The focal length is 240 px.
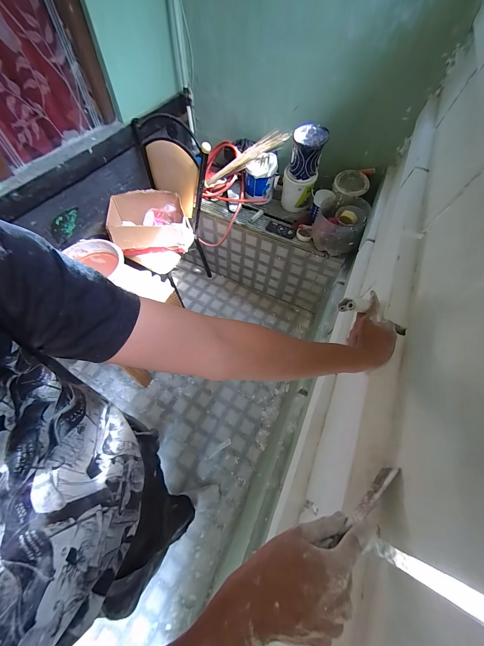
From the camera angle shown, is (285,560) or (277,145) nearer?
(285,560)

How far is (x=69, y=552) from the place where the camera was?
0.217 meters

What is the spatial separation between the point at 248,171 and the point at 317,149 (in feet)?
1.224

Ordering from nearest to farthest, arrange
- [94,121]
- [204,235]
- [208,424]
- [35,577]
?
[35,577]
[94,121]
[208,424]
[204,235]

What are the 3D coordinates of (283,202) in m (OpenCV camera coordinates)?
(0.250, -0.726, 1.420)

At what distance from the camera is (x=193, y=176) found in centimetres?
114.7

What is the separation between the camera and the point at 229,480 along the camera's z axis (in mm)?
1242

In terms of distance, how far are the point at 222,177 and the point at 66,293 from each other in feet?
4.683

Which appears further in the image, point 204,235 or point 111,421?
point 204,235

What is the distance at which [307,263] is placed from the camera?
1.382m

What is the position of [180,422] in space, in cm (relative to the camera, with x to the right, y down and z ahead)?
(-35.0, 56.9, 135.0)

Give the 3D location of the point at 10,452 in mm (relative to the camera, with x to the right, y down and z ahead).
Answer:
(-199, 111, 203)

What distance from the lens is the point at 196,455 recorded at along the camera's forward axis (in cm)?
129.1

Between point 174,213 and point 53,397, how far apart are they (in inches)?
48.30

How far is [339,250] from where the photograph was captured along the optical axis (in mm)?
1213

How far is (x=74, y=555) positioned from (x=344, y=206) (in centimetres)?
143.5

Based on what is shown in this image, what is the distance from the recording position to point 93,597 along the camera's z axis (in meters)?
0.298

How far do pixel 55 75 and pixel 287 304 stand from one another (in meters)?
1.543

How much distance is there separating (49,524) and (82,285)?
0.745 feet

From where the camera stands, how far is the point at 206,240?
5.228 feet

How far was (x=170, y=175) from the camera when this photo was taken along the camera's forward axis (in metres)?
1.192

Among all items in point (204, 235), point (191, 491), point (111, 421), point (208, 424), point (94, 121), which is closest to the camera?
point (111, 421)
